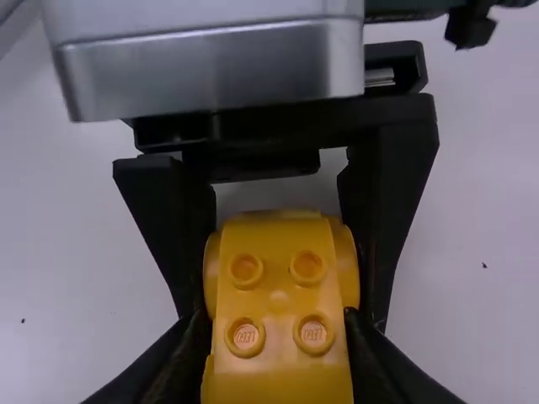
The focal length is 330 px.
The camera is fourteen centimetres above the table.
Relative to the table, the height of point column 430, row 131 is seven centimetres.
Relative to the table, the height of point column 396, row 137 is seven centimetres.
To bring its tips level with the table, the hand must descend four centimetres.
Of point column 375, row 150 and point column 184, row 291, point column 375, row 150 is higher.
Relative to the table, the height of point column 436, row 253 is zero centimetres.
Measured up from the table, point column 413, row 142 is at seven centimetres.
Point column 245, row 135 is seven centimetres above the table.
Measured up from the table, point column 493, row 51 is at zero centimetres.
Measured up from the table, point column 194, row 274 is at four centimetres.
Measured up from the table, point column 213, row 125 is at seven centimetres.
